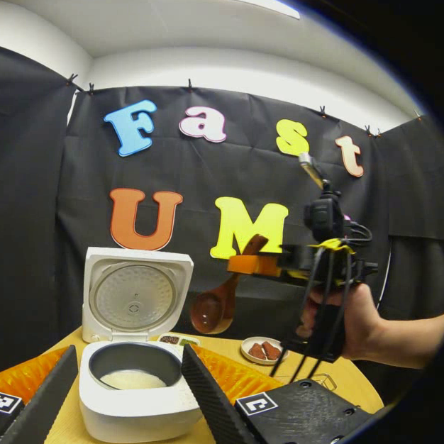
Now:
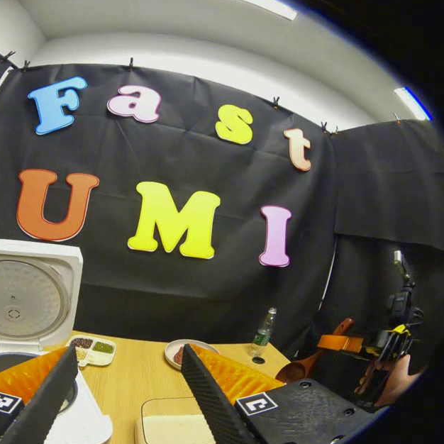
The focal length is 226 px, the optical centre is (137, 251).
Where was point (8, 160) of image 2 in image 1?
[98, 180]
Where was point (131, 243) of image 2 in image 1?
[213, 252]
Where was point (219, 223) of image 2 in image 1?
[288, 232]
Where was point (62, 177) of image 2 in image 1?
[149, 195]
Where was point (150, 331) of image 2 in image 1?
[232, 329]
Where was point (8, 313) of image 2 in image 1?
[129, 308]
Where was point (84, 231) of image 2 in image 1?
[172, 242]
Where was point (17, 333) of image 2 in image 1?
[132, 325]
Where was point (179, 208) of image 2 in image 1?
[253, 219]
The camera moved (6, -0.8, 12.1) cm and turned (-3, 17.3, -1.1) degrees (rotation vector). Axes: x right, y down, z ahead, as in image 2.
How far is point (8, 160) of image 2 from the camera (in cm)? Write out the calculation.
Match in image 1: (98, 180)
Lens distortion: too large to triangulate
Estimated depth ≈ 69.9 cm
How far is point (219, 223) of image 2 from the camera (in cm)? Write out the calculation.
Match in image 1: (288, 232)
Lens distortion: too large to triangulate
Estimated depth ≈ 82.8 cm
